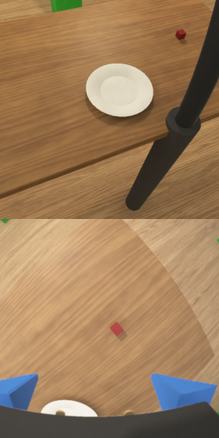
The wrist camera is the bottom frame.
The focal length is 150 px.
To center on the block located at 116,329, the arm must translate right.
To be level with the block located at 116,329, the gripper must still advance 24.1 centimeters.
